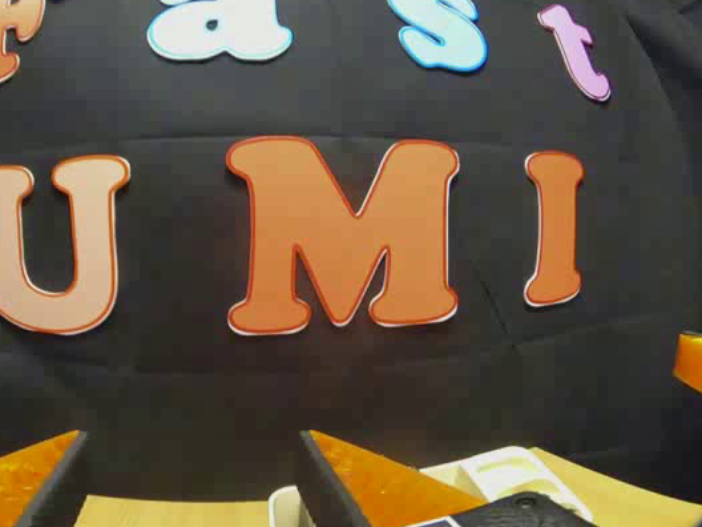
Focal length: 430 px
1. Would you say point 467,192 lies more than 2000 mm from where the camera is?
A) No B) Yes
A)
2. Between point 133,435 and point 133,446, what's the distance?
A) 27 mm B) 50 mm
A)
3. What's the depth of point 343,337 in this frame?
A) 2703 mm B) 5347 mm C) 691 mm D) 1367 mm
C)
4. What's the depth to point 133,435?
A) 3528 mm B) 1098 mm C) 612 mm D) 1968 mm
C)
